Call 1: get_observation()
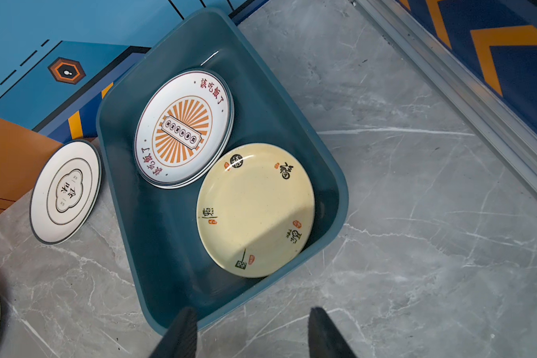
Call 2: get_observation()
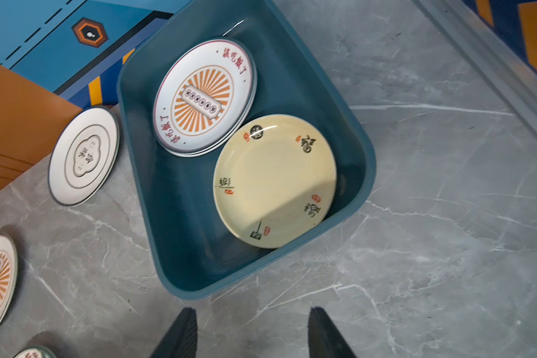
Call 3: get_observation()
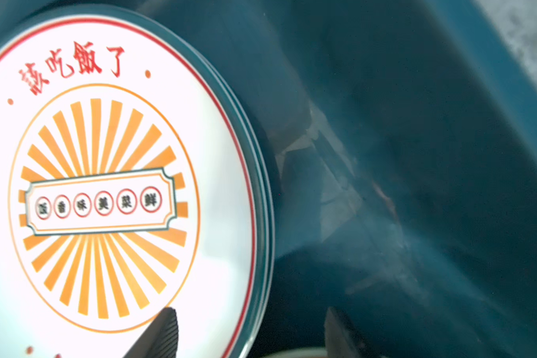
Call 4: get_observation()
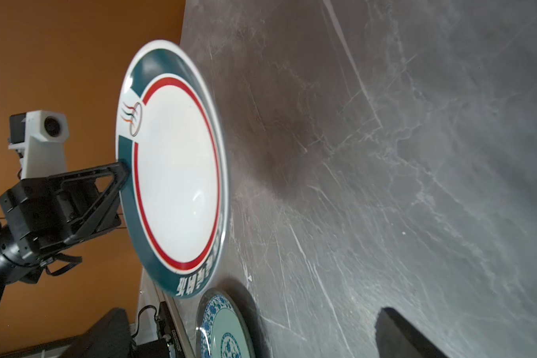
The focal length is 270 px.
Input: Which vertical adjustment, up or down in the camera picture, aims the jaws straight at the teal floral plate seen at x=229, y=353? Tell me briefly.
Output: It's down.
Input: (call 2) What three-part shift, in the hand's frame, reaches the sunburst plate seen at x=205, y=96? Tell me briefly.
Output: I'd say 74mm left, 3mm up and 342mm forward.
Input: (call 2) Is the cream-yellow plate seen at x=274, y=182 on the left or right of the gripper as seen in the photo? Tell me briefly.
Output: Right, that's it.
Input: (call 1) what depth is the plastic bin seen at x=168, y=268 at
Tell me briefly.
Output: Its depth is about 342mm.
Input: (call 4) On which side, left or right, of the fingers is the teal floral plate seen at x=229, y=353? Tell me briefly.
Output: Left, as far as I can tell.
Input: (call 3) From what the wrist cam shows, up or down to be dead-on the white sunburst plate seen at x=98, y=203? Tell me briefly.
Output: Shift up.
